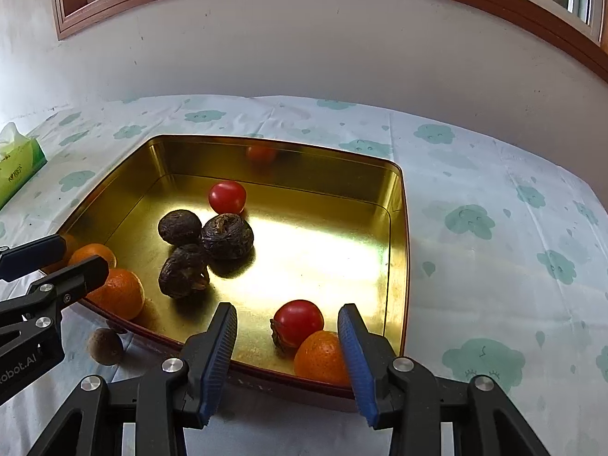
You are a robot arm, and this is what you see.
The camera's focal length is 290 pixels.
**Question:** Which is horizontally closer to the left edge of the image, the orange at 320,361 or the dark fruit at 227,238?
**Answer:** the dark fruit

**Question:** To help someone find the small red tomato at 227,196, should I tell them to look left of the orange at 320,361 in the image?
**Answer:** yes

